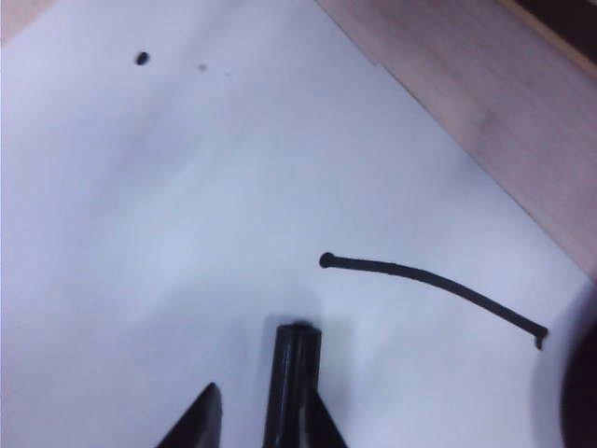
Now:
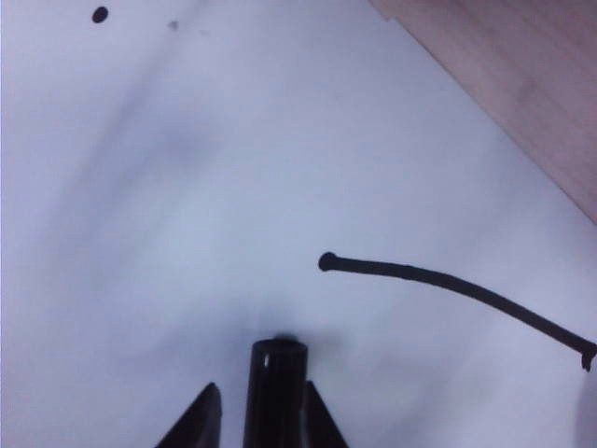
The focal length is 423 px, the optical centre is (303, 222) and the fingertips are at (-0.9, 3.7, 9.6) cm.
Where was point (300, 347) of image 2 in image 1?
[315, 331]
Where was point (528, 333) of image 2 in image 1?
[491, 320]
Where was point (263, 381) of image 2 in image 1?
[284, 365]
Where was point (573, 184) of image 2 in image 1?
[525, 197]
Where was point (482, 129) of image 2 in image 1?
[450, 151]
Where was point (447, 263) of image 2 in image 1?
[423, 260]
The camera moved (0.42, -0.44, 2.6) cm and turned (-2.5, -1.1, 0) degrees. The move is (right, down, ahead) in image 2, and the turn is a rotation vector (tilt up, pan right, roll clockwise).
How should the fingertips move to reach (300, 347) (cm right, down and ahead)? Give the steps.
Match in image 1: (315, 331)
Lens distortion: small
With the camera's turn undone = (315, 331) rotated by (2.5, 1.1, 0) degrees = (323, 312)
Parallax in y = 312 - 347 = -35 px
Pixels from centre = 312 - 222 = 90 px
Depth = (focal length × move down - pixels from centre × move ahead) / parallax = (423 × (-0.44) - 90 × 2.6) / (-35) = (-186.12 - 234) / (-35) = -420.12 / (-35) = 12.0 cm
Right of the camera = (x - centre x) × depth / focal length = (300 - 303) × 12.0 / 423 = -0.1 cm
Down from the camera = (y - centre y) × depth / focal length = (347 - 222) × 12.0 / 423 = 3.5 cm
Offset = (right, down, depth) - fingertips = (-0.1, 3.5, 12.0) - (-0.9, 3.7, 9.6) = (0.8, -0.2, 2.4) cm
Between the fingers? no
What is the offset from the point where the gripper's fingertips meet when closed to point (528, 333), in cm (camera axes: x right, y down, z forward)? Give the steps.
Match in image 1: (491, 320)
Lens distortion: small
With the camera's turn undone = (491, 320) rotated by (2.5, 1.1, 0) degrees = (499, 302)
Parallax in y = 302 - 333 = -31 px
Pixels from centre = 302 - 222 = 80 px
Depth = (focal length × move down - pixels from centre × move ahead) / parallax = (423 × (-0.44) - 80 × 2.6) / (-31) = (-186.12 - 208) / (-31) = -394.12 / (-31) = 12.7 cm
Right of the camera = (x - centre x) × depth / focal length = (528 - 303) × 12.7 / 423 = 6.8 cm
Down from the camera = (y - centre y) × depth / focal length = (333 - 222) × 12.7 / 423 = 3.3 cm
Offset = (right, down, depth) - fingertips = (6.8, 3.3, 12.7) - (-0.9, 3.7, 9.6) = (7.7, -0.4, 3.1) cm
Between the fingers? no
